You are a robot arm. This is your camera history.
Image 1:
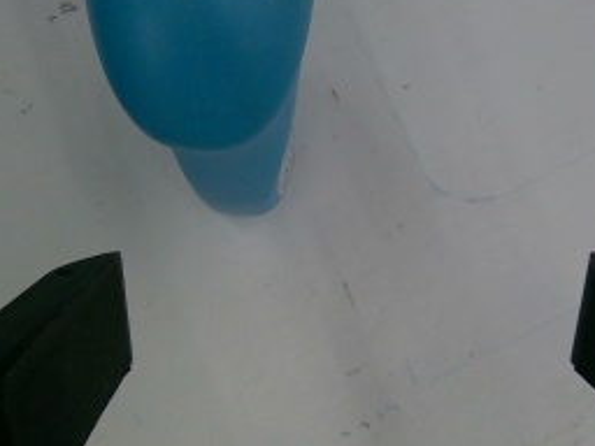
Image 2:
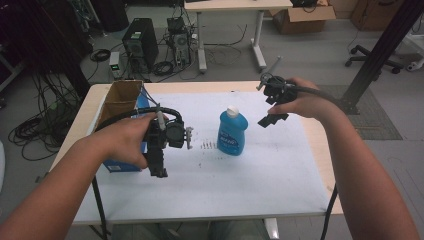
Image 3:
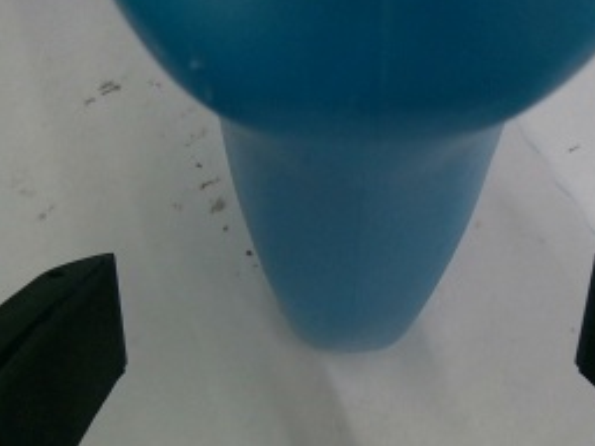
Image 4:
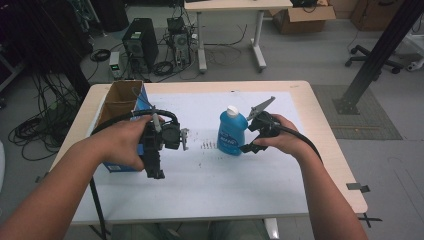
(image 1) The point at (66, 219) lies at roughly 263 millimeters from the camera.
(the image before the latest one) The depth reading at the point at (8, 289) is 187 millimeters.
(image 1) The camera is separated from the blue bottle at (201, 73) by 112 millimeters.
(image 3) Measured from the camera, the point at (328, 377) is 166 millimeters away.
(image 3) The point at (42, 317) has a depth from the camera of 73 millimeters.
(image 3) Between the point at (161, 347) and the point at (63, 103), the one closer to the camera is the point at (161, 347).
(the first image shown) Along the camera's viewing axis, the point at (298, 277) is 264 millimeters out.
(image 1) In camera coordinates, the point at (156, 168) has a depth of 268 millimeters.
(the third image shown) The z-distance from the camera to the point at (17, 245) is 193 millimeters.
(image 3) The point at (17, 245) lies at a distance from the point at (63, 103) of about 63 millimeters.
